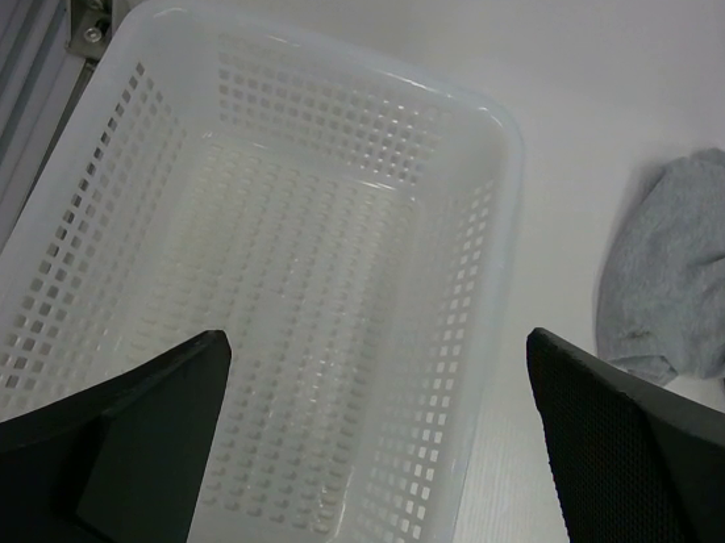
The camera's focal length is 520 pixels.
> When the grey garment at (692, 295) is moved to the white basket at (267, 183), does it go right or left in the photo?
left
> Picture-wise, does getting the white basket at (267, 183) to the grey garment at (692, 295) require moving it down or up?
down
